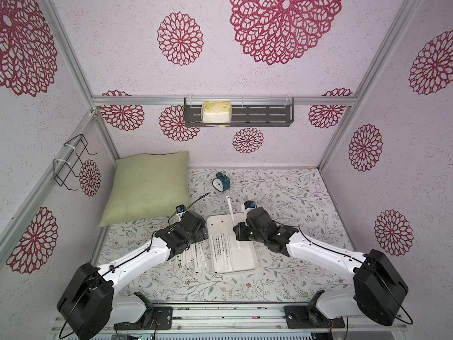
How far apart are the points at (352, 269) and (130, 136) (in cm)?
108.6
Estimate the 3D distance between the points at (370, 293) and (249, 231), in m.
0.368
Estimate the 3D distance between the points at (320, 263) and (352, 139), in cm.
77.0
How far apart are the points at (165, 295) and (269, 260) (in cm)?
44.6
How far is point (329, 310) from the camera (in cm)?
61.2
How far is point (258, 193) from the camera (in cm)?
112.2
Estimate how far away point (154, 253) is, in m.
0.539
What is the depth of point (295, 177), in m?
1.197
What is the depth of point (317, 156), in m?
1.237
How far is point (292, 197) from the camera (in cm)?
111.2
